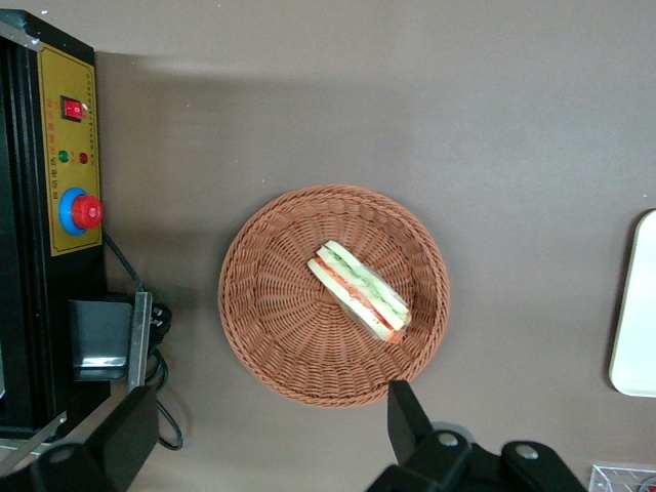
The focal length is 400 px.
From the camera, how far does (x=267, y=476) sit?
0.613 m

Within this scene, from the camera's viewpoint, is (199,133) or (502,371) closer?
(199,133)

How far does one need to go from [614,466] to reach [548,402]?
144 mm

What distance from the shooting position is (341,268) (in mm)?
490

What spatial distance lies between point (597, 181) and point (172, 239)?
575mm

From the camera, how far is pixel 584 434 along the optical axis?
581mm

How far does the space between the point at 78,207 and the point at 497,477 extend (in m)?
0.514

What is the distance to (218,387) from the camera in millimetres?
589

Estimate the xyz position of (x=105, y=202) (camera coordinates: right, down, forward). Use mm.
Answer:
(-312, -68, 547)

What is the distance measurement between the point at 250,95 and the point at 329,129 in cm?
11.2

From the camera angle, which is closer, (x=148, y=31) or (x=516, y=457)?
(x=516, y=457)

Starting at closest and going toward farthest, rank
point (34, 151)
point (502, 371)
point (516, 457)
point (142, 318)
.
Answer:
point (516, 457), point (34, 151), point (142, 318), point (502, 371)

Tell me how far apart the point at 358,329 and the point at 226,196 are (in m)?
0.257

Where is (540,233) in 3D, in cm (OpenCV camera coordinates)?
(28.2, -2.4, 53.2)

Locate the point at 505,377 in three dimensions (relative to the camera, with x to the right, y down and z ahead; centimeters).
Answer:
(25.2, 18.2, 57.1)

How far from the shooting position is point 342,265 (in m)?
0.491

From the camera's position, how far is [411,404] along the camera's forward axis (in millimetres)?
126

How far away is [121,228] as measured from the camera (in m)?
0.552

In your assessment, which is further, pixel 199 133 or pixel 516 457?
pixel 199 133

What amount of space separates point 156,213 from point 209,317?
0.534ft

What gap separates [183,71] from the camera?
1.686ft

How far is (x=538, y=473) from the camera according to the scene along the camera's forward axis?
0.296 feet

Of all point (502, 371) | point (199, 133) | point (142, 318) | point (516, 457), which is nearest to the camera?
point (516, 457)
